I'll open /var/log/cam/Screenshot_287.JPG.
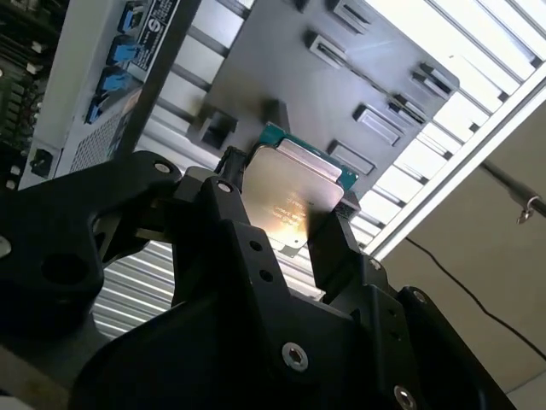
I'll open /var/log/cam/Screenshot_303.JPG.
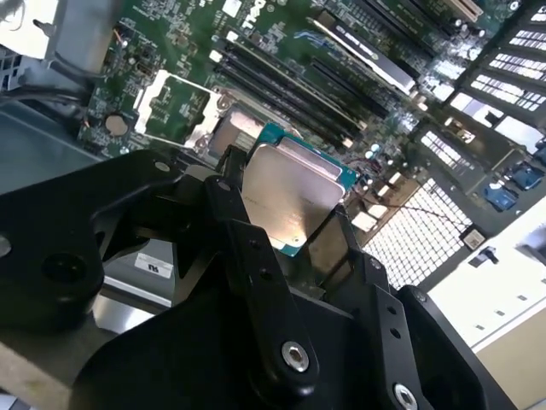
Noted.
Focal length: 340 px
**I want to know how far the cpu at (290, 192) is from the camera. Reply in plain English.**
From the viewpoint of this photo, the cpu at (290, 192) is 140 mm away.

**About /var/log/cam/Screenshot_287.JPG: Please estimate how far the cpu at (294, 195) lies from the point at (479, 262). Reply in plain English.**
The vector from the cpu at (294, 195) to the point at (479, 262) has a length of 1785 mm.

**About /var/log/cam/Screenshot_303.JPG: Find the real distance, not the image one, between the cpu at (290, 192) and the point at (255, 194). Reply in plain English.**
Going straight from the cpu at (290, 192) to the point at (255, 194) covers 15 mm.

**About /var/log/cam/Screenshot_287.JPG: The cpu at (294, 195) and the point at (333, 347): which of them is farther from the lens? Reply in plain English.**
For the cpu at (294, 195) versus the point at (333, 347), the deeper object is the cpu at (294, 195).

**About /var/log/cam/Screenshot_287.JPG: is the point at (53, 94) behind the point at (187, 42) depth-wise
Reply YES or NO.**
NO

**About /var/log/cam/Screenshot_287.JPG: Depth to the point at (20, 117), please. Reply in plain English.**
The point at (20, 117) sits 336 mm from the camera.

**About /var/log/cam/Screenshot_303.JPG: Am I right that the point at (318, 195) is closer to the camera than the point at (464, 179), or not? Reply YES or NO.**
YES

